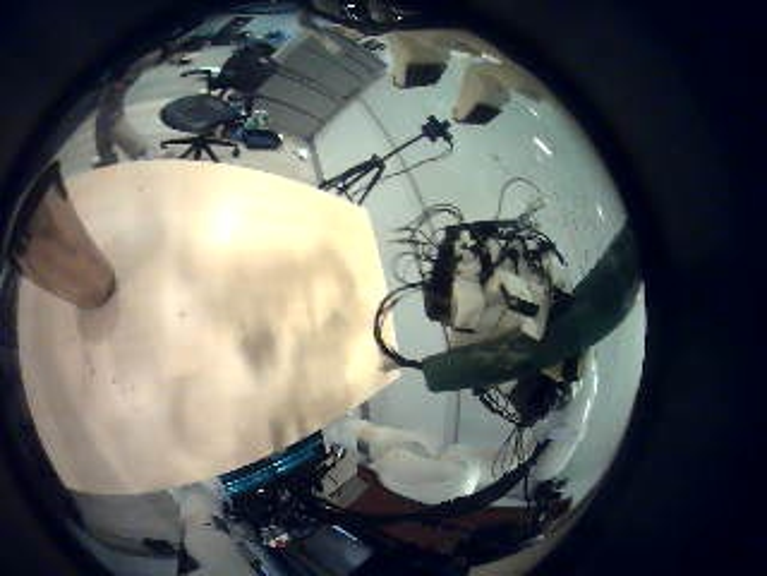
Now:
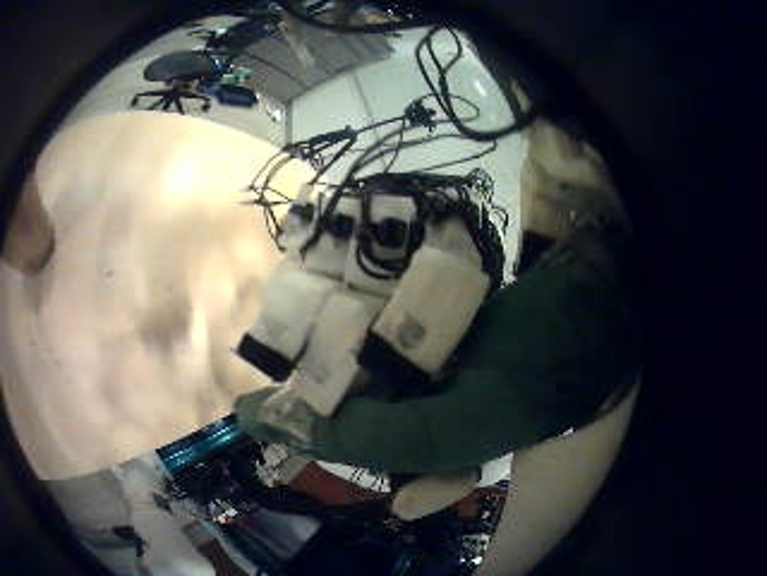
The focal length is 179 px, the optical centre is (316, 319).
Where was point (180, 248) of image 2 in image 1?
[249, 288]
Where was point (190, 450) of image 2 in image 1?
[253, 476]
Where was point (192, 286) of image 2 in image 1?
[263, 323]
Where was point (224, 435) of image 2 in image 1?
[287, 463]
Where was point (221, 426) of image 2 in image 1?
[285, 453]
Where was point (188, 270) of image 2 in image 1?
[257, 308]
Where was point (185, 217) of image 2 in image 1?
[250, 260]
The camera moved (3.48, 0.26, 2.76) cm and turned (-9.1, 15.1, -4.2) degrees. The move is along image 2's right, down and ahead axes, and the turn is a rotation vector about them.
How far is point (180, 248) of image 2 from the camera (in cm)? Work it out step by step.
In image 1: (249, 288)
Lens distortion: too large to triangulate
Estimated depth ≈ 28.9 cm
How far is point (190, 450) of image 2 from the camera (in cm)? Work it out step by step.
In image 1: (253, 476)
Lens distortion: too large to triangulate
Estimated depth ≈ 33.7 cm
